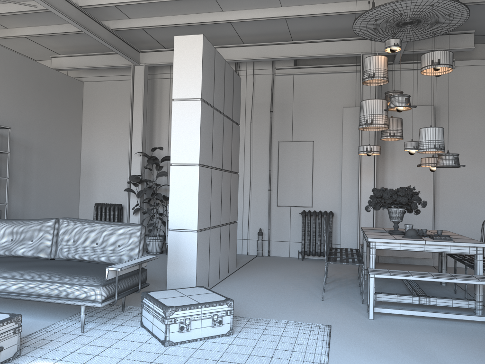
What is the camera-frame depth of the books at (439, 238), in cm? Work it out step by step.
Edge pixels: (428, 237), (452, 238)
Physical size parallel to the image plane: about 27.8 cm
Size in pixels = sqrt((452 - 428)^2 + (238 - 237)^2) = 24 px
Focal length: about 420 px
Depth = focal length * physical size / size in pixels = 420 * 27.8 / 24 = 486.5 cm
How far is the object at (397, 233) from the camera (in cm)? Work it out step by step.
Edge pixels: (389, 233), (404, 233)
Physical size parallel to the image plane: about 20.2 cm
Size in pixels = 404 - 389 = 15 px
Depth = focal length * physical size / size in pixels = 420 * 20.2 / 15 = 565.6 cm
